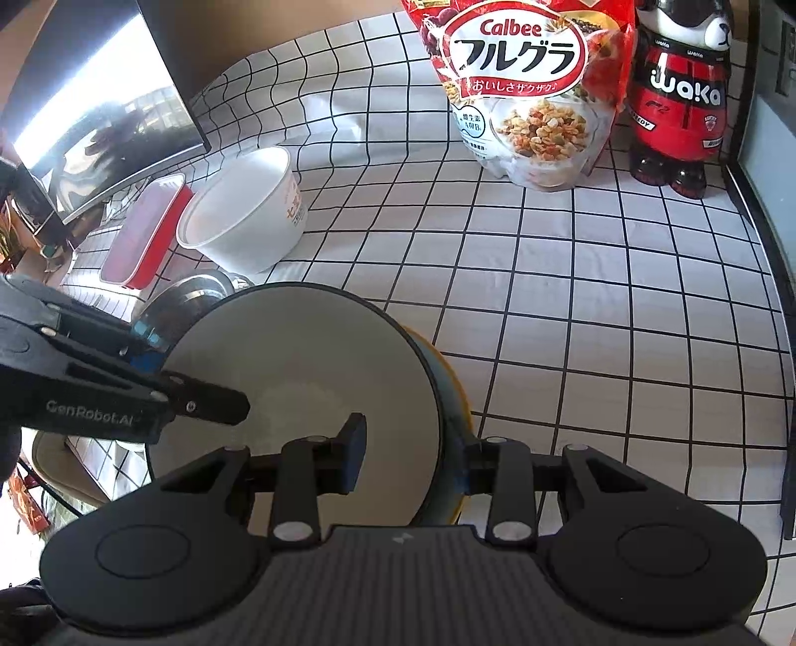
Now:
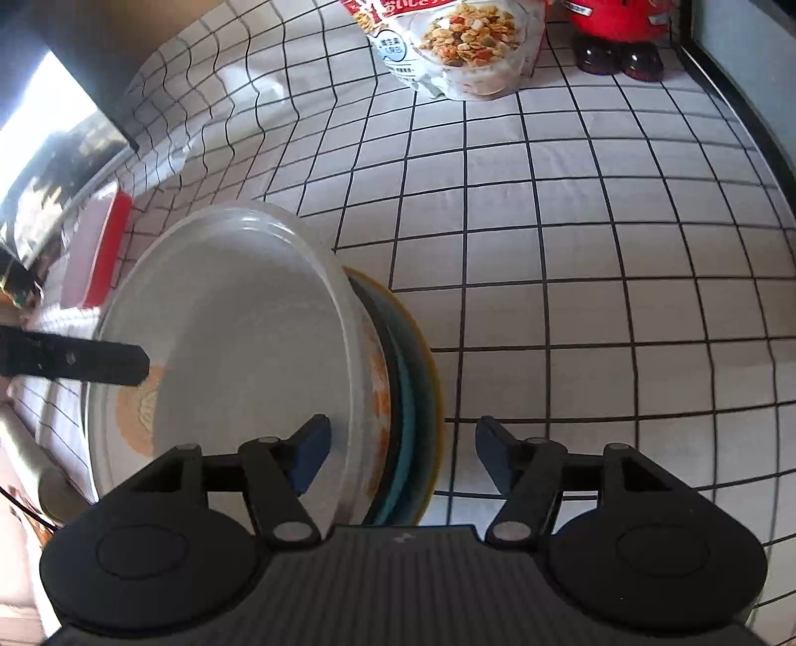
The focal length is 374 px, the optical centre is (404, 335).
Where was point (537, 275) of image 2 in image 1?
[559, 363]
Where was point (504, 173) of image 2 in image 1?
[549, 265]
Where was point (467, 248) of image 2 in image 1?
[505, 328]
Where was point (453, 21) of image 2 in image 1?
[532, 114]
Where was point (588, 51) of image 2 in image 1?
[643, 160]
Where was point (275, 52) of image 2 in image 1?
[360, 95]
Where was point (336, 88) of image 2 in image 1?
[409, 144]
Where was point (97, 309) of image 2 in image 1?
[138, 291]
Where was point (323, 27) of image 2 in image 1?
[408, 81]
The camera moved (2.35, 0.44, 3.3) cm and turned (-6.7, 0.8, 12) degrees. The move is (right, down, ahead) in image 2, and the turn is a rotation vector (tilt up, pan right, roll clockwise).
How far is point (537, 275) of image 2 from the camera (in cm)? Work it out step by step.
Same point in image 1: (559, 363)
Lens distortion: too large to triangulate
Estimated depth ≈ 20.2 cm
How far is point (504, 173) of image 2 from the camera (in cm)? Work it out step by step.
Same point in image 1: (549, 265)
Lens distortion: too large to triangulate
Estimated depth ≈ 23.5 cm
